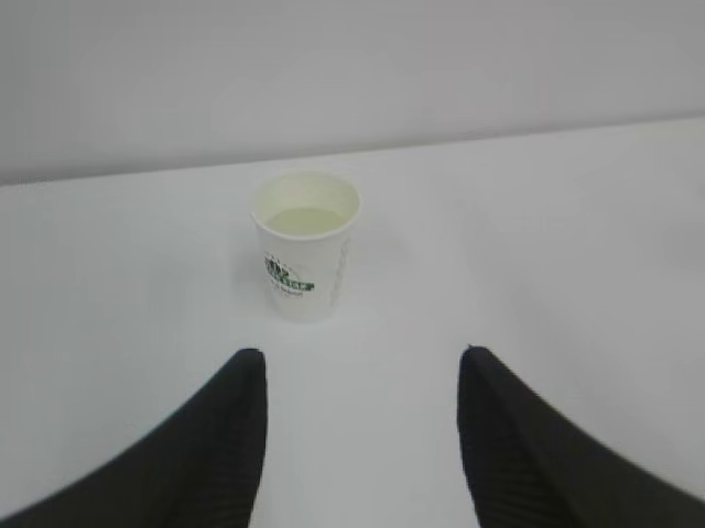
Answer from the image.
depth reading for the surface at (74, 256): 52.3 centimetres
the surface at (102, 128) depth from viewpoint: 63.5 centimetres
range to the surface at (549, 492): 7.1 centimetres
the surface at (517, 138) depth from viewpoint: 71.8 centimetres
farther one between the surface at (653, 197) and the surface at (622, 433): the surface at (653, 197)
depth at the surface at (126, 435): 39.1 centimetres
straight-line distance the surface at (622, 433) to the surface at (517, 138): 42.1 centimetres
